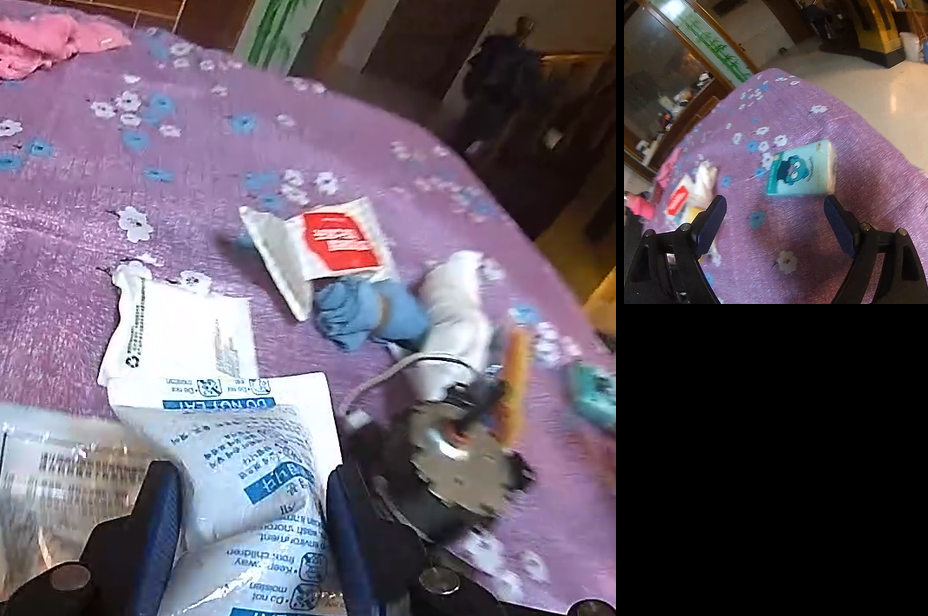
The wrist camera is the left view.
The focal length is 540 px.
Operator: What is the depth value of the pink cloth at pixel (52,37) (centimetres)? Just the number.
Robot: 39.9
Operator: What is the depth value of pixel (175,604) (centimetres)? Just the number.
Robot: 9.4
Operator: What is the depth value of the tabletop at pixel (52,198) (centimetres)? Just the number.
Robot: 27.9
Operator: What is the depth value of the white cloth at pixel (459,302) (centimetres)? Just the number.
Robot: 33.4
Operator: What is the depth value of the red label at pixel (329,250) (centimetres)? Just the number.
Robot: 31.2
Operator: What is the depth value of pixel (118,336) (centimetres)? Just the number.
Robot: 22.4
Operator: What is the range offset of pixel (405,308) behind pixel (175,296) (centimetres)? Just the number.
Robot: 5.7
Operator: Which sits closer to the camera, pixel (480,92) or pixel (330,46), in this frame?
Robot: pixel (330,46)
